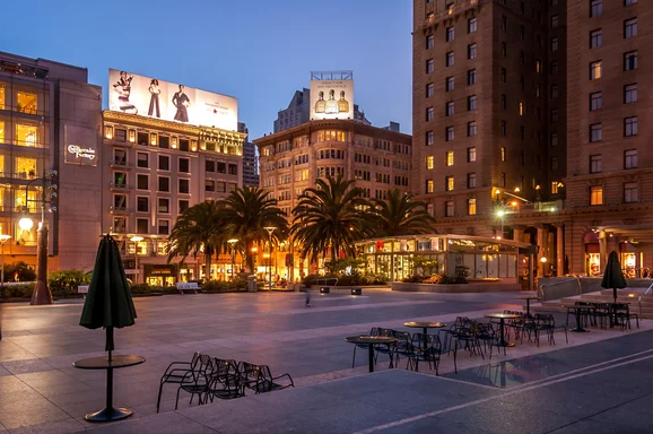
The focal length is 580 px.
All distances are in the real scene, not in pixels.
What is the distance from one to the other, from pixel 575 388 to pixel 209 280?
3704 centimetres

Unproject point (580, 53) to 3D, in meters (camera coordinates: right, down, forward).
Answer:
(26.34, -16.95, 60.40)

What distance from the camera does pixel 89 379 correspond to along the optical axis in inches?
462

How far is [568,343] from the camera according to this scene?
16.7m

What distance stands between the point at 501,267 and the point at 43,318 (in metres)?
40.5

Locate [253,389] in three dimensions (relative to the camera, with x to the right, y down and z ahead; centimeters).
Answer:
(-125, 295, 988)

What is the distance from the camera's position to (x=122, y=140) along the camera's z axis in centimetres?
7608

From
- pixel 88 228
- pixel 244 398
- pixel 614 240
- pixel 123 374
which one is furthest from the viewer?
pixel 88 228

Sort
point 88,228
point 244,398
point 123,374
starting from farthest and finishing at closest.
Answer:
1. point 88,228
2. point 123,374
3. point 244,398

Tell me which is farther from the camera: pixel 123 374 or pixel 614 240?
pixel 614 240

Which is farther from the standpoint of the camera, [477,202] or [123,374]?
[477,202]

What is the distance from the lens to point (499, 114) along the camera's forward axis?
69.8m

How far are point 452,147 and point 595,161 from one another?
1867cm

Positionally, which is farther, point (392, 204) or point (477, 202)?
point (477, 202)

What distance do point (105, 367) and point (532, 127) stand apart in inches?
2922

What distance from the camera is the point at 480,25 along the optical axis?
70366 millimetres

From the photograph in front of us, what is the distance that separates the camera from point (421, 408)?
8.52 m

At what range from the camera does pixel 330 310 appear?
27.2 meters

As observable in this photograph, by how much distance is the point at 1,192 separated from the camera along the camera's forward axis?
59.5 metres

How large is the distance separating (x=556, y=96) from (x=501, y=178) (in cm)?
1584

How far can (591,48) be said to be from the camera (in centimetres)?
5881

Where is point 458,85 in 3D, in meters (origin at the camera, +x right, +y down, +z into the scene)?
(16.38, -16.38, 72.26)

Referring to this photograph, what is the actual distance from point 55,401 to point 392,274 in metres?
43.5
